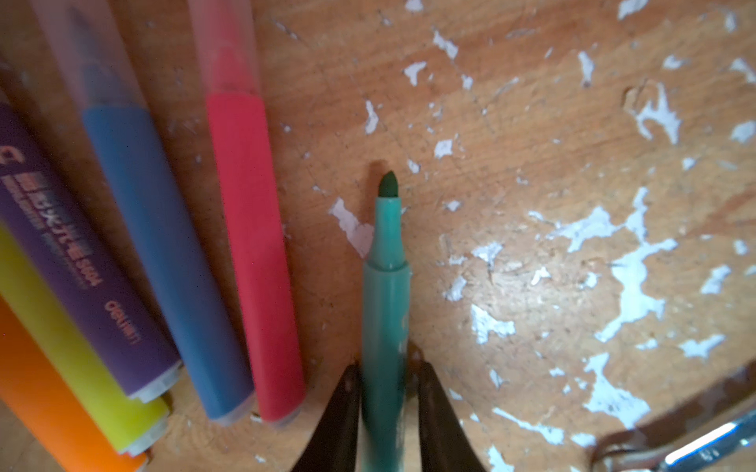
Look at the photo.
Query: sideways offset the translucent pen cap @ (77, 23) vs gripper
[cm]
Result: Left by 8.4cm
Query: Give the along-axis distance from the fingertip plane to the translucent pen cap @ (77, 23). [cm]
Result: ~2.9cm
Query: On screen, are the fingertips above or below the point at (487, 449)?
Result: Above
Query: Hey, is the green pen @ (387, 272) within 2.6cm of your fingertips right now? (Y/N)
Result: N
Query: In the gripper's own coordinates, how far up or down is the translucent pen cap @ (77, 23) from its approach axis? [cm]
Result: Up by 10.2cm
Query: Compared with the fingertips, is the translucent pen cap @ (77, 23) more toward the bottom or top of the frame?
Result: Top
